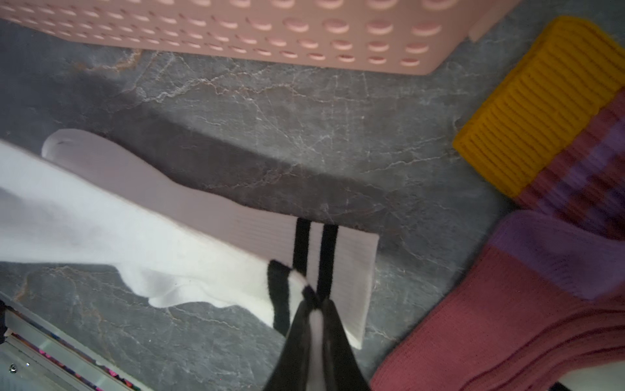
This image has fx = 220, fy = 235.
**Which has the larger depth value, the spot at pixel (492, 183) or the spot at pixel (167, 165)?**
the spot at pixel (167, 165)

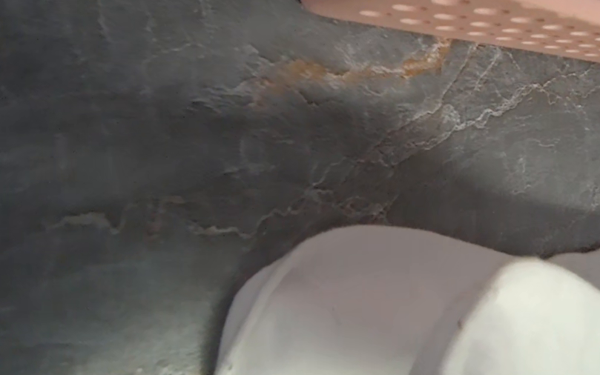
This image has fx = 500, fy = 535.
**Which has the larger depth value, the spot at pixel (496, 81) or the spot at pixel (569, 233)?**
the spot at pixel (569, 233)

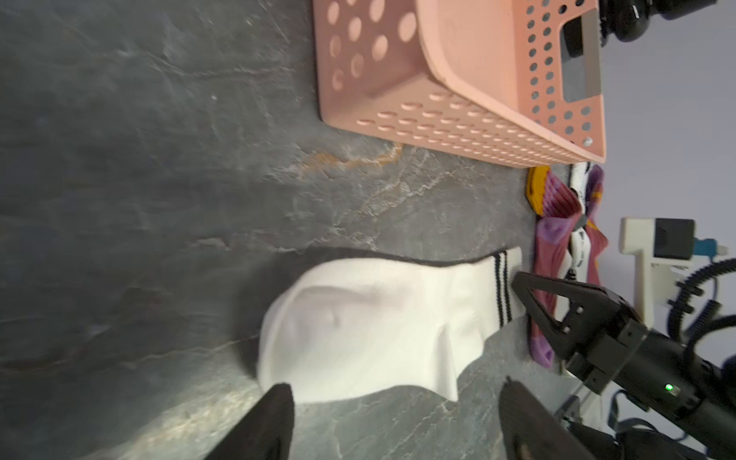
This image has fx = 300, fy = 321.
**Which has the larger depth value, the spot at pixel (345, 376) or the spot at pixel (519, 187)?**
the spot at pixel (519, 187)

